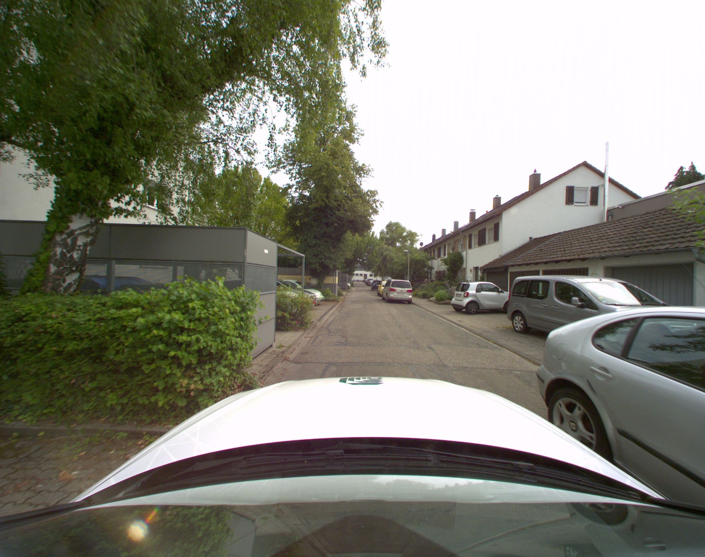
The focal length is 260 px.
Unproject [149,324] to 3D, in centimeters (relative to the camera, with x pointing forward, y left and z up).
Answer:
(265, 209, -47)

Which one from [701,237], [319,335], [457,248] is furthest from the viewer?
[457,248]

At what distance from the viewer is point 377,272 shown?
39.5 m

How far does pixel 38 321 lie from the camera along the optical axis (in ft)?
10.1

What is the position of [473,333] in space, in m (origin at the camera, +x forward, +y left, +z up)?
(8.21, -3.62, -1.73)

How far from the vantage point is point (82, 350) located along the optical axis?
8.85 ft

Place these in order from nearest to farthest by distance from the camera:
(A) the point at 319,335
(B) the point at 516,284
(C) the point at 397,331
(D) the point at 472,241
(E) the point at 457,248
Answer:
(A) the point at 319,335 → (C) the point at 397,331 → (B) the point at 516,284 → (D) the point at 472,241 → (E) the point at 457,248

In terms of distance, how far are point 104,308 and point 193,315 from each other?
3.61 ft

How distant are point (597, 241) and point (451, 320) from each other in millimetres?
6269

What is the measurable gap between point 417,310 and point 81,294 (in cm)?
1236

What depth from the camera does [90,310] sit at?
2889 millimetres

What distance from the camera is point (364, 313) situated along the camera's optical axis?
39.3 ft

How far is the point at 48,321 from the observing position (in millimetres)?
3220

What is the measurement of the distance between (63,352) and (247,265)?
2260 mm

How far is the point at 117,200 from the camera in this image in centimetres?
372

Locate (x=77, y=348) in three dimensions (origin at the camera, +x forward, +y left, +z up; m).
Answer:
(2.76, 2.92, -0.74)

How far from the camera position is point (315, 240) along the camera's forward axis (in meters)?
18.4

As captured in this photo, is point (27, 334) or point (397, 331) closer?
point (27, 334)

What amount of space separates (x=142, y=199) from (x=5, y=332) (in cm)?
212

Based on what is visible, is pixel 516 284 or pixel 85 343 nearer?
pixel 85 343

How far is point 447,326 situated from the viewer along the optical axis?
30.4 ft

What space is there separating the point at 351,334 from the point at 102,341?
531 centimetres

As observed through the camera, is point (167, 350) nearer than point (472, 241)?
Yes
